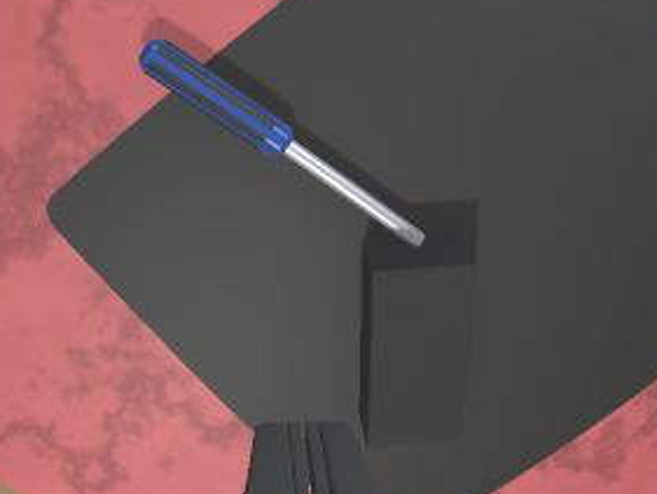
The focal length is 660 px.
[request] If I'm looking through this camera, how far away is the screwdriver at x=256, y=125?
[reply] Estimated at 267 mm.
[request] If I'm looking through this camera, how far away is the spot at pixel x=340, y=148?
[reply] Estimated at 290 mm.
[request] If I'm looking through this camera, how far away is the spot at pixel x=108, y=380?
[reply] Estimated at 323 mm.
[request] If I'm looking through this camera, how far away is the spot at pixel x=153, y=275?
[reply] Estimated at 303 mm.
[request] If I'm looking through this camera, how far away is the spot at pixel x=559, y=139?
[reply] Estimated at 299 mm.
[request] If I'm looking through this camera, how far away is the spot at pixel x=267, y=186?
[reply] Estimated at 293 mm.
